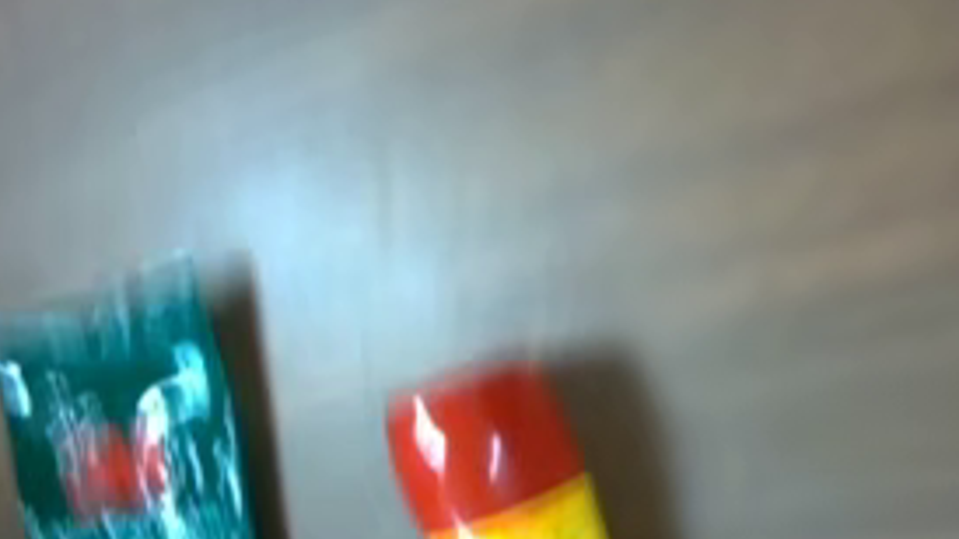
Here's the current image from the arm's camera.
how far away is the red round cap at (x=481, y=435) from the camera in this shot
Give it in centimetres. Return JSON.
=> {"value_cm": 37}
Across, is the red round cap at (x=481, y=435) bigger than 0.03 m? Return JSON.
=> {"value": true}
